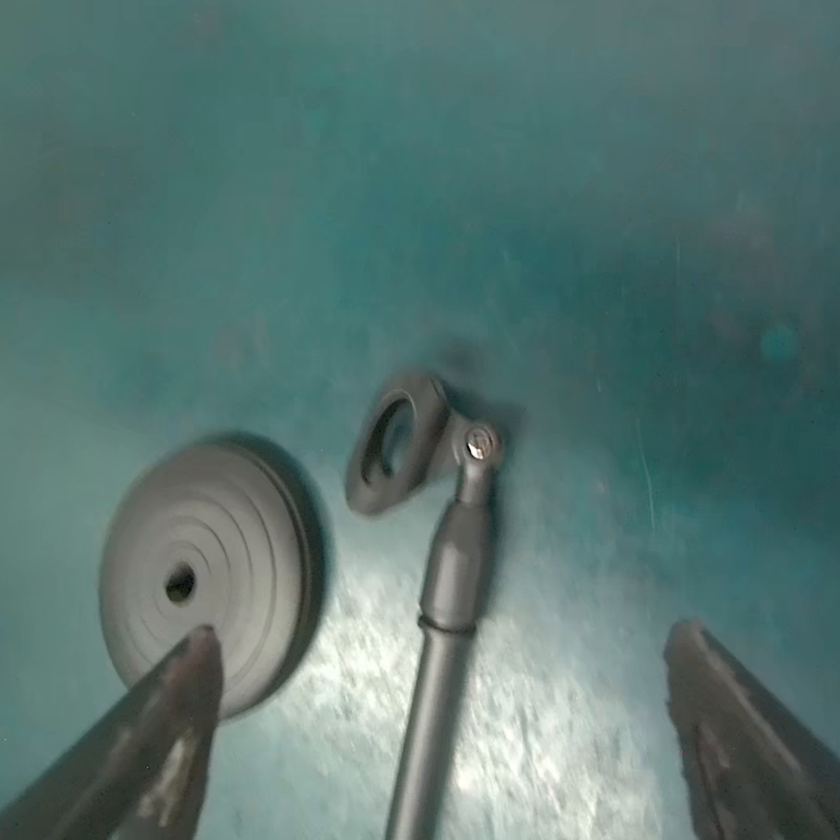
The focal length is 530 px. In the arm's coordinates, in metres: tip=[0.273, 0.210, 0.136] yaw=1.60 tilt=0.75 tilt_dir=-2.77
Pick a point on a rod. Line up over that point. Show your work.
Rod: pixel (453, 575)
Spot straight below the gripper: (530, 567)
Error right in the picture ≈ -0.028 m
Error up in the picture ≈ -0.002 m
Picture right, in the arm's axes = (cos(yaw), sin(yaw)) = (cos(1.60), sin(1.60)) = (-0.029, 1.000)
Picture up, in the arm's axes = (-sin(yaw), cos(yaw)) = (-1.000, -0.029)
Move = error right × picture right + error up × picture up = -0.028 × (-0.029, 1.000) + (-0.002) × (-1.000, -0.029) = (0.003, -0.028) m
Target = tip + move = (0.273, 0.210) + (0.003, -0.028) = (0.276, 0.182) m
Length of the move = √(0.003² + (-0.028)²) = 0.028 m
Lined up before the move (within 0.02 m)? 0.028 ≥ 0.02, so no
